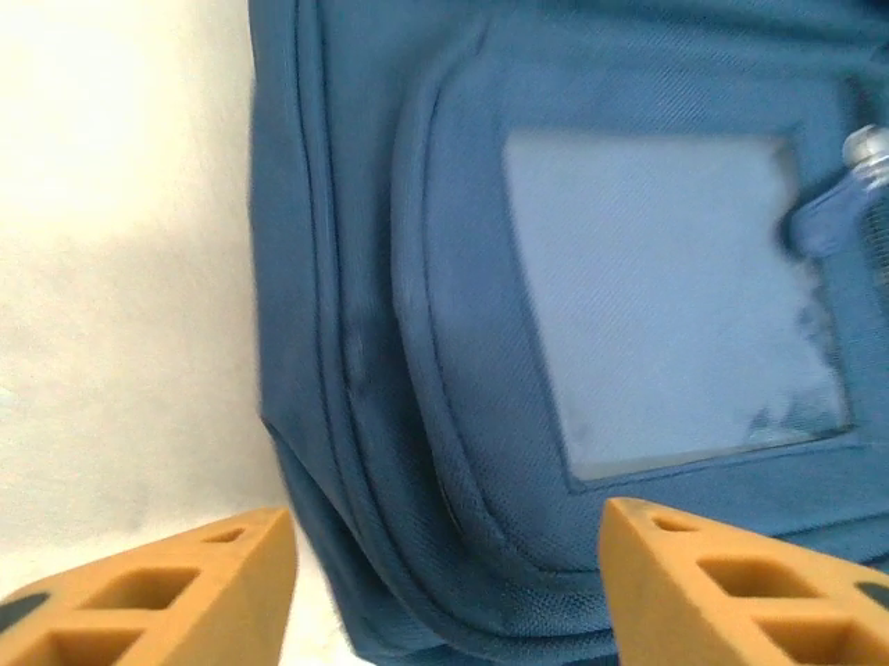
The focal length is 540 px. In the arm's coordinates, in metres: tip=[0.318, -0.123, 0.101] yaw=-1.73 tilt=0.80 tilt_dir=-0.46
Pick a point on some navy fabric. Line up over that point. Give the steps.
Navy fabric: at (459, 562)
Going straight down, the gripper lands at: (413, 521)
Gap right in the image ≈ 0.010 m
Gap up in the image ≈ -0.008 m
Image right, in the arm's axes = (cos(yaw), sin(yaw)) = (cos(-1.73), sin(-1.73)) = (-0.159, -0.987)
Image up, in the arm's axes = (-sin(yaw), cos(yaw)) = (0.987, -0.159)
Move = gap right × image right + gap up × image up = 0.010 × (-0.159, -0.987) + (-0.008) × (0.987, -0.159) = (-0.009, -0.009) m
Goal = tip + move = (0.318, -0.123) + (-0.009, -0.009) = (0.309, -0.132) m
Distance to move = √((-0.009)² + (-0.009)²) = 0.013 m
Already lined up (within 0.02 m)? 0.013 < 0.02, so yes
